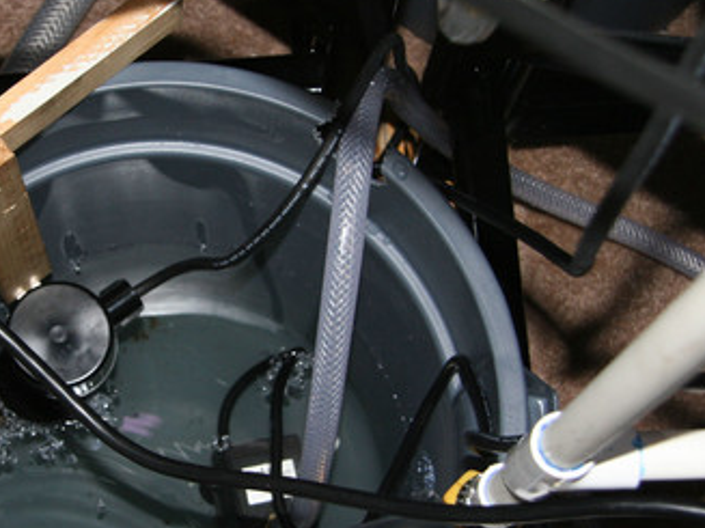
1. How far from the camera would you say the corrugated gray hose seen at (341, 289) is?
~35.5 in
